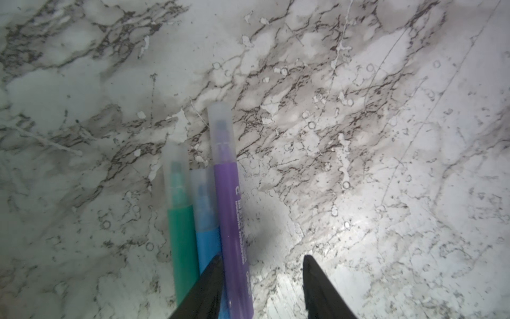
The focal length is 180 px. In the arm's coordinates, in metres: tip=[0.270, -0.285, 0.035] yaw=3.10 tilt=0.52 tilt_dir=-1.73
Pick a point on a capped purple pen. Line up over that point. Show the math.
Capped purple pen: pixel (232, 221)
Spot straight below the gripper: (258, 243)
Error right in the image ≈ -0.016 m
Error up in the image ≈ 0.017 m
Image right, in the arm's axes = (cos(yaw), sin(yaw)) = (cos(3.10), sin(3.10)) = (-0.999, 0.042)
Image up, in the arm's axes = (-sin(yaw), cos(yaw)) = (-0.042, -0.999)
Move = error right × image right + error up × image up = -0.016 × (-0.999, 0.042) + 0.017 × (-0.042, -0.999) = (0.015, -0.018) m
Target = tip + move = (0.270, -0.285) + (0.015, -0.018) = (0.285, -0.303) m
Distance to move = √(0.015² + (-0.018)²) = 0.023 m
Lined up before the move (within 0.02 m)? 0.023 ≥ 0.02, so no
